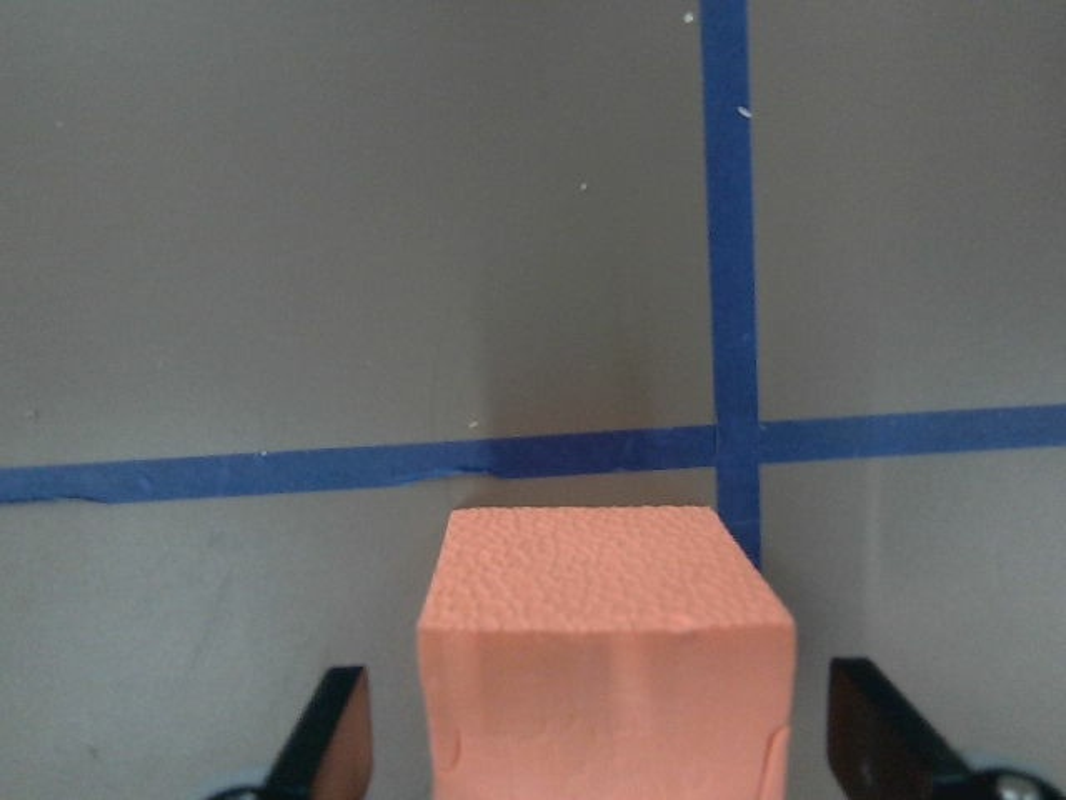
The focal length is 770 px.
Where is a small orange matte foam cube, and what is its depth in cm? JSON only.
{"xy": [608, 649], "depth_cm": 12.3}
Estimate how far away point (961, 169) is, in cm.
16.9
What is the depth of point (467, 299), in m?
0.173
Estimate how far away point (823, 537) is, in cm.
18.2
